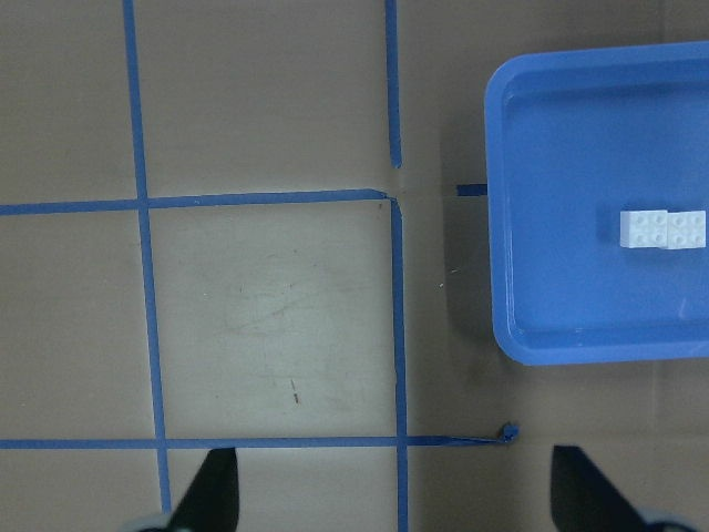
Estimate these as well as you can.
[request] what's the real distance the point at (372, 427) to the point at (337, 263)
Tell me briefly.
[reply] 6.4 inches
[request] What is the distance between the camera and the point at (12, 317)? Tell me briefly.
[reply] 20.0 inches or so.
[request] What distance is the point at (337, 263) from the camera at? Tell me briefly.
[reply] I'd say 19.1 inches.
